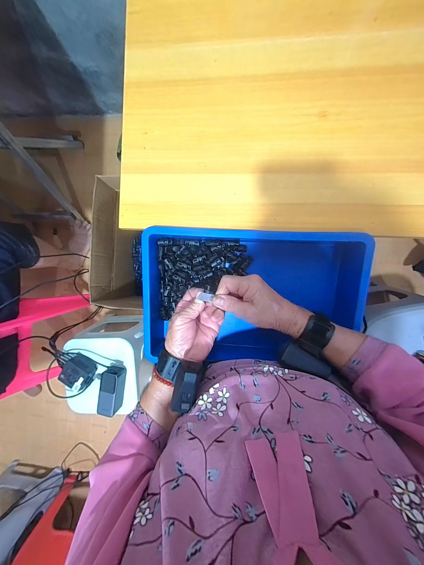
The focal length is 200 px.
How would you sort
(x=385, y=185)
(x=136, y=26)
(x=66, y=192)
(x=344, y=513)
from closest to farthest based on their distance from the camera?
1. (x=344, y=513)
2. (x=385, y=185)
3. (x=136, y=26)
4. (x=66, y=192)

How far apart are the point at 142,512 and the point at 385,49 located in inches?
26.72

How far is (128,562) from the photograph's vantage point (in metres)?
0.166

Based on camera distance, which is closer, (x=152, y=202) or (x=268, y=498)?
(x=268, y=498)

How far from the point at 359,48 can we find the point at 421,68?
0.094 metres

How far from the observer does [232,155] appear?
33.1 cm

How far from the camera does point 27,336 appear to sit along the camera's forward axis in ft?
2.113

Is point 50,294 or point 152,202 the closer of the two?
point 152,202

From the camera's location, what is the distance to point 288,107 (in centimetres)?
31.7

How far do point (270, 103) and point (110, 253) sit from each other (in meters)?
0.586

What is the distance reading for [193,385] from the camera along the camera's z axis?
26.3 cm

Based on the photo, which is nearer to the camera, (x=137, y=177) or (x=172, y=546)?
(x=172, y=546)

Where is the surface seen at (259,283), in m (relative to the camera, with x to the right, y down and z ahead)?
(0.071, 0.002, 0.299)

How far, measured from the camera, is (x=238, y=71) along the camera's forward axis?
32.5 cm

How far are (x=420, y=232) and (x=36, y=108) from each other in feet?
4.556

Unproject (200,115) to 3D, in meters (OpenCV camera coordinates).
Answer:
(-0.018, -0.278, 0.335)

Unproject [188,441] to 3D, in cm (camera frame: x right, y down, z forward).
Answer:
(-2.6, 18.1, 23.0)

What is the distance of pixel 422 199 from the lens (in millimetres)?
297

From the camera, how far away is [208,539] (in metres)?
0.157

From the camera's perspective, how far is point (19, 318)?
0.609 metres

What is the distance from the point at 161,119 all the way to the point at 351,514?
530 mm

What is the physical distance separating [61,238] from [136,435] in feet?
3.284

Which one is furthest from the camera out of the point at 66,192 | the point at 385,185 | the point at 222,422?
the point at 66,192
